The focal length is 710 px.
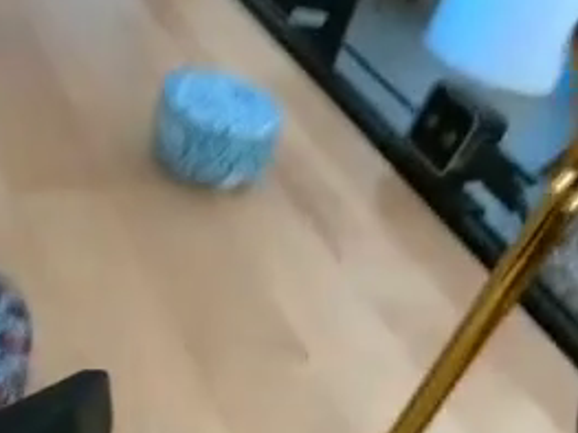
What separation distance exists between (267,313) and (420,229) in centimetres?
13.9

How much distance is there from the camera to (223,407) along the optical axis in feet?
0.826

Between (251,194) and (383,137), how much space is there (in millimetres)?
133

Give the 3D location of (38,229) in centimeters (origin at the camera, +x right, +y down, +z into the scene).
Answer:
(-10.5, 0.6, 29.6)

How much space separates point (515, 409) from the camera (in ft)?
1.006

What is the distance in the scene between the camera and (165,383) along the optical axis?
0.825 feet

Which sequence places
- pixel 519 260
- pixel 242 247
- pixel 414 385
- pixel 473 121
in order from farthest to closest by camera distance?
pixel 473 121, pixel 242 247, pixel 414 385, pixel 519 260

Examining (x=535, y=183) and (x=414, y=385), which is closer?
(x=414, y=385)

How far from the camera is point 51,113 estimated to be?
376 millimetres

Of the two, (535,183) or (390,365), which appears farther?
(535,183)

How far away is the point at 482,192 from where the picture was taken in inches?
16.62

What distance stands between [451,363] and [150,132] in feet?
0.964

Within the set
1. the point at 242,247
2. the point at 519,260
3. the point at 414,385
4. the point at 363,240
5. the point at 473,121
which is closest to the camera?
the point at 519,260

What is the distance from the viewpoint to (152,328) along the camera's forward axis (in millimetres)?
271

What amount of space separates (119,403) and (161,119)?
16.7 centimetres

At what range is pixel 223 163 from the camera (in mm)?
351

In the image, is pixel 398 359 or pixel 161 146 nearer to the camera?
pixel 398 359

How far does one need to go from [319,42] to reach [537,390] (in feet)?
2.116

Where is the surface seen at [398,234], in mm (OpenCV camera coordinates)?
(60, 10, 395)

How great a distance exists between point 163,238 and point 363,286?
0.323ft

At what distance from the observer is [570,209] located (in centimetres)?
10.6

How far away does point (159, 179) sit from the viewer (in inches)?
14.16

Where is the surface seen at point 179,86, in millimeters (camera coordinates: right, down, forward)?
(-55, -64, 359)
